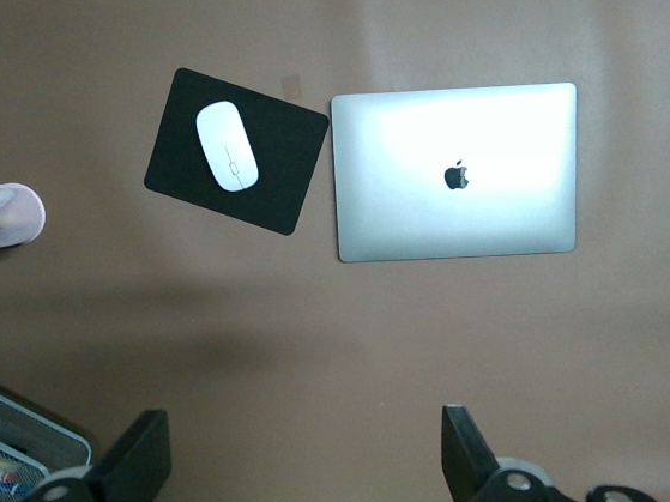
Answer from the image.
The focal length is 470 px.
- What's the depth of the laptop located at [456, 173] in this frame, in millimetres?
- ~583 millimetres
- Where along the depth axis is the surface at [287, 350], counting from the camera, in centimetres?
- ~63.0 centimetres
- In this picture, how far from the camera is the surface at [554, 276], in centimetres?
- ~60.2 centimetres
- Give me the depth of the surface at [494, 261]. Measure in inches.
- ~23.7 inches
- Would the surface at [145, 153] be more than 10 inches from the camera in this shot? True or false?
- True
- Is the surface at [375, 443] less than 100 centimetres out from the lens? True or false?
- True
